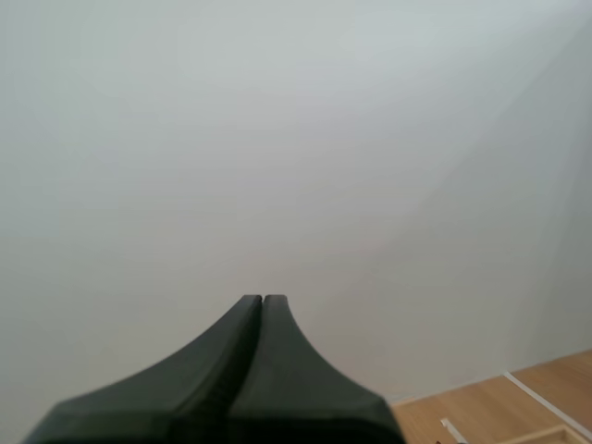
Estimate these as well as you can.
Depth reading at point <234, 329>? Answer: 91 millimeters, roughly.
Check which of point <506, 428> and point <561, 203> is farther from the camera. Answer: Point <561, 203> is further away.
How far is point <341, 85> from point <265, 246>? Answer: That's roughly 264 millimeters.
